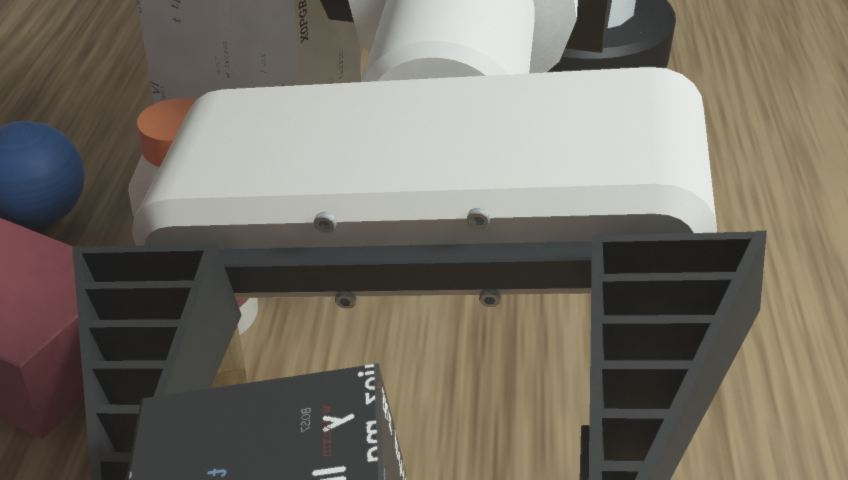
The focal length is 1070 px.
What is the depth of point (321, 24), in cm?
41.5
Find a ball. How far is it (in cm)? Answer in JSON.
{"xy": [38, 174], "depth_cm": 48.5}
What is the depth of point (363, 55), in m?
0.653
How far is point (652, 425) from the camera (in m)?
0.189
